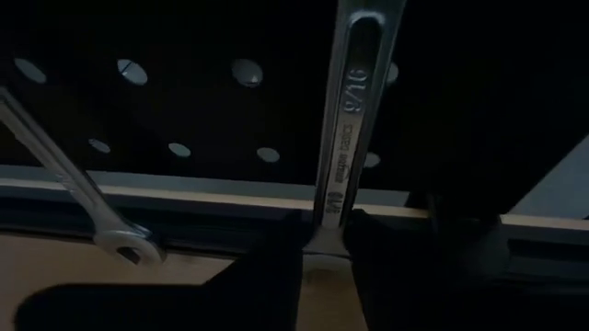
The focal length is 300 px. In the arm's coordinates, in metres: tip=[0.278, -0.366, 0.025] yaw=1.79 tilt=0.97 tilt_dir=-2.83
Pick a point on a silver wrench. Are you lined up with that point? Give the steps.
Silver wrench: at (345, 129)
Where the gripper would land if lowered straight down: (325, 217)
Error right in the image ≈ 0.008 m
Error up in the image ≈ -0.002 m
Image right, in the arm's axes = (cos(yaw), sin(yaw)) = (cos(1.79), sin(1.79)) = (-0.217, 0.976)
Image up, in the arm's axes = (-sin(yaw), cos(yaw)) = (-0.976, -0.217)
Move = error right × image right + error up × image up = 0.008 × (-0.217, 0.976) + (-0.002) × (-0.976, -0.217) = (0.000, 0.008) m
Goal = tip + move = (0.278, -0.366) + (0.000, 0.008) = (0.278, -0.358) m
Length of the move = √(0.000² + 0.008²) = 0.008 m
Lined up (within 0.02 m)? 0.008 < 0.02, so yes
